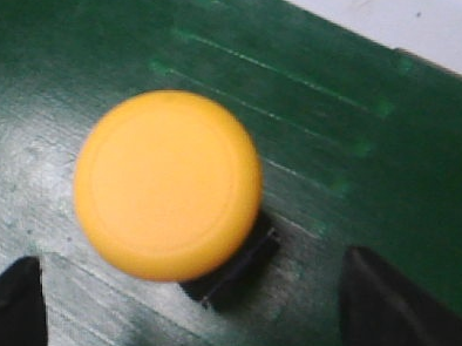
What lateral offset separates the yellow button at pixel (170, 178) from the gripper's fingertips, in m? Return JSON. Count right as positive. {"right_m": -0.007}
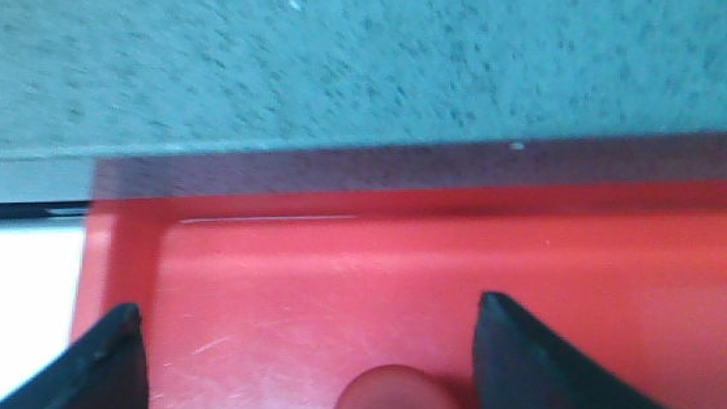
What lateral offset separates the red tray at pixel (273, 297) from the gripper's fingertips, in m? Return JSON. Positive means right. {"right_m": -0.018}
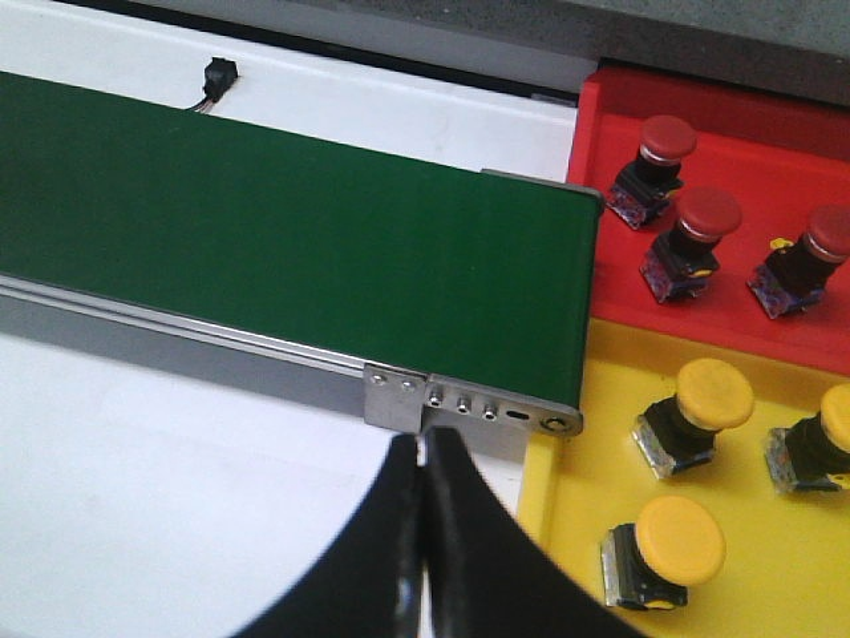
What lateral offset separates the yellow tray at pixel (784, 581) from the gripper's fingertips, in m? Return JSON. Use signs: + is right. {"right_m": 0.186}
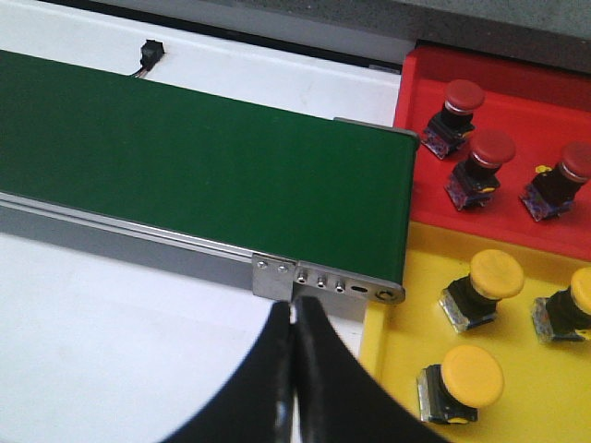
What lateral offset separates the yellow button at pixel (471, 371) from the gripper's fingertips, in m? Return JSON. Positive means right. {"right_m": 0.106}
